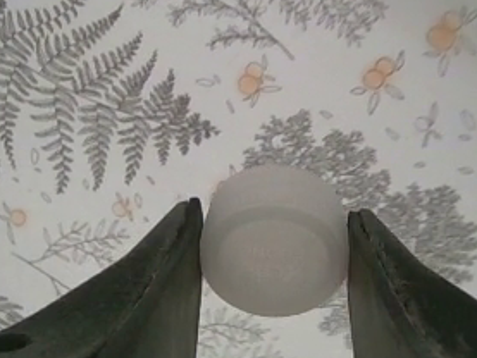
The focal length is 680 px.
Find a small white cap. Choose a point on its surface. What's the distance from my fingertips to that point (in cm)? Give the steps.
Where the fingertips would meet: at (276, 220), depth ≈ 14.9 cm
Small white cap: at (274, 246), depth ≈ 13.7 cm
Forward = object depth - fingertip depth = 13.7 - 14.9 = -1.2 cm
Right of the fingertips ≈ 0.0 cm
Down from the fingertips ≈ 0.4 cm
Total distance = sqrt(forward^2 + right^2 + down^2) = sqrt((-1.2)^2 + 0.0^2 + 0.4^2) = 1.3 cm
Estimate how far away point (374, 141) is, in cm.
32.5
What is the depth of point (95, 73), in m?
0.349
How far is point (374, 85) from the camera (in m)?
0.326
